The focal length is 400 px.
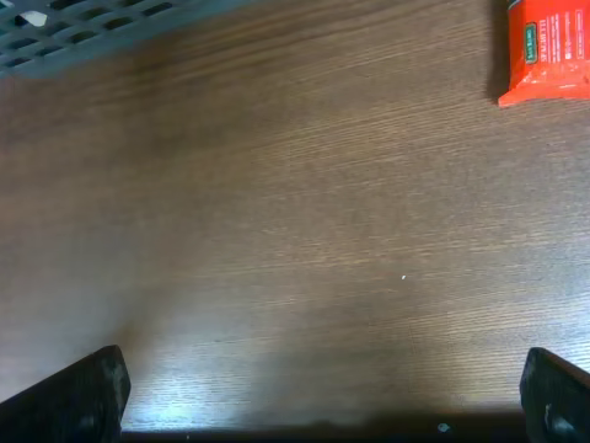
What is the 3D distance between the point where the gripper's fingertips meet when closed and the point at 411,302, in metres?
0.228

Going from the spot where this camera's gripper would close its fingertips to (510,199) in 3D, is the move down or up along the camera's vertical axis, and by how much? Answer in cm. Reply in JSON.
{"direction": "up", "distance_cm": 5.0}

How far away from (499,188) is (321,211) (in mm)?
136

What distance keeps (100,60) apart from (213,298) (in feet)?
0.823

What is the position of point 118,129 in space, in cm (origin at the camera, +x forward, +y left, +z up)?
(39.1, 16.6, 8.7)

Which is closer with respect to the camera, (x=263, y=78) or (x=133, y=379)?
(x=263, y=78)

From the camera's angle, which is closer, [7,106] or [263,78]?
[263,78]

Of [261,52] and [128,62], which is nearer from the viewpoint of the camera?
[261,52]

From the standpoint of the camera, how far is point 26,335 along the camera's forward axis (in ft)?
1.482

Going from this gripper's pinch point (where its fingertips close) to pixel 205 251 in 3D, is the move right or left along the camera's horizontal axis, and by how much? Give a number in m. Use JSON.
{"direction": "left", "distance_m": 0.086}

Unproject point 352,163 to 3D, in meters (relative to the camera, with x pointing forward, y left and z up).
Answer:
(0.315, -0.046, 0.046)

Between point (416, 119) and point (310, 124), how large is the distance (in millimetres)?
84

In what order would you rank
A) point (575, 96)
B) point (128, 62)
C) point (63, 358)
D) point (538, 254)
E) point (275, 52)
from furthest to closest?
point (63, 358) → point (128, 62) → point (275, 52) → point (538, 254) → point (575, 96)

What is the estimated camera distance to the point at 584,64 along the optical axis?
227mm

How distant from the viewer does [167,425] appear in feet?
1.294

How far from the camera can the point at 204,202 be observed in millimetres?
364

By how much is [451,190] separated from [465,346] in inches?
4.68

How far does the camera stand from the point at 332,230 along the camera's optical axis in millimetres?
324

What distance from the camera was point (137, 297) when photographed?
0.397m

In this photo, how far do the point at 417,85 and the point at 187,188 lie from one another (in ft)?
0.709

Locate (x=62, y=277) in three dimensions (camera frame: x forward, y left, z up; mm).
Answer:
(429, 239, -58)

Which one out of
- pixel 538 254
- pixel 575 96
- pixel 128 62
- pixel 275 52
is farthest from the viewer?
pixel 128 62

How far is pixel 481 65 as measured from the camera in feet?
0.907

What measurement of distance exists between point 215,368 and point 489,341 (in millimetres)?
238

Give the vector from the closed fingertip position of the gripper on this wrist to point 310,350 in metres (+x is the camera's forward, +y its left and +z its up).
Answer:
(0.243, -0.006, -0.074)

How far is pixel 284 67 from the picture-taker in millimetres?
329

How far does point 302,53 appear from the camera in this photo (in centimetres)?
32.3
